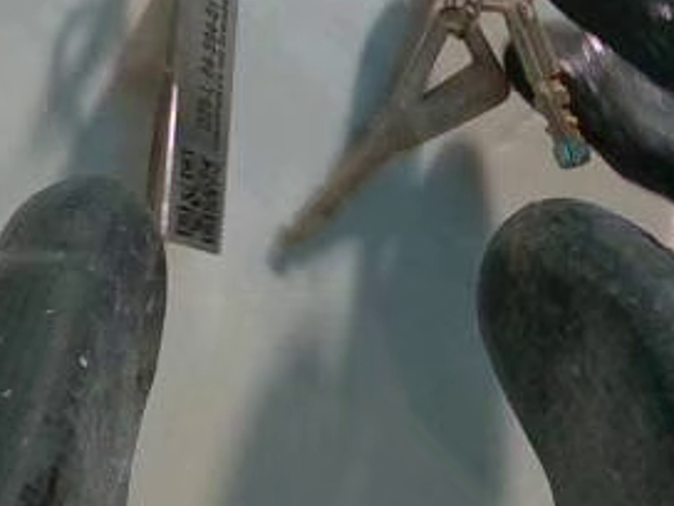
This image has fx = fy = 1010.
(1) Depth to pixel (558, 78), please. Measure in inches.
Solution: Depth: 6.9 inches.
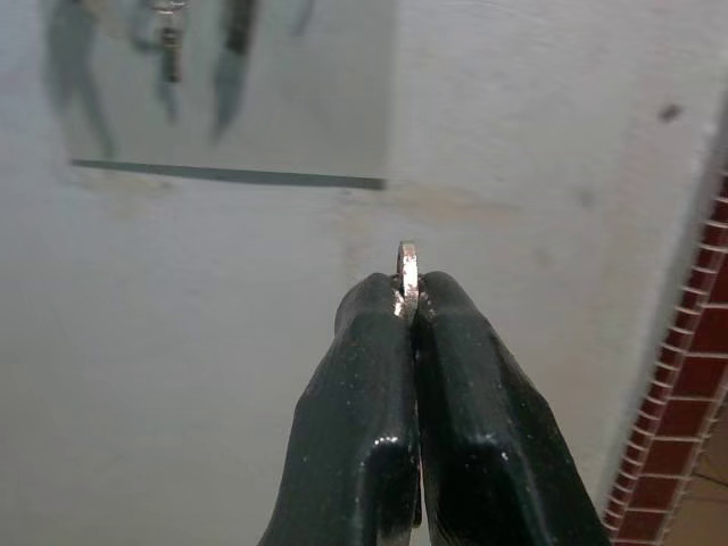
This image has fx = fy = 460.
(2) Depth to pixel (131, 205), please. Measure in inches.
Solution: Depth: 16.5 inches.
